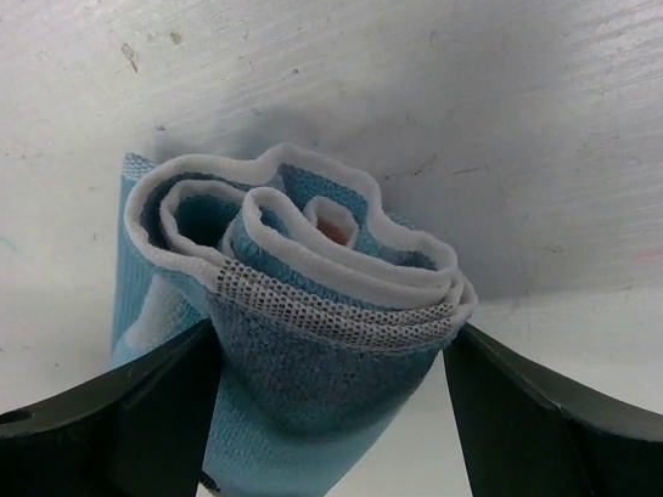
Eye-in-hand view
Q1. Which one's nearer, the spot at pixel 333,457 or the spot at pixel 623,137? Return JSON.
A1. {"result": "spot at pixel 623,137"}

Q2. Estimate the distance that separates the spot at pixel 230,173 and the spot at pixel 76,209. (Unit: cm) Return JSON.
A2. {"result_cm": 8}

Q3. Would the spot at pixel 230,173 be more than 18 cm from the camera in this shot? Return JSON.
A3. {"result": false}

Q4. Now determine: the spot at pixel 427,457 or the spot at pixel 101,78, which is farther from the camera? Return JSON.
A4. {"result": "spot at pixel 427,457"}

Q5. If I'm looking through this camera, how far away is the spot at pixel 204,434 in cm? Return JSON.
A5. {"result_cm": 13}

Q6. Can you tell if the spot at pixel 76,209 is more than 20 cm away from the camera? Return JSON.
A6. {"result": false}

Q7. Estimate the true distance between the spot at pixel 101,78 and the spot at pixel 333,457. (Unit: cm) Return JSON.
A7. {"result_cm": 13}

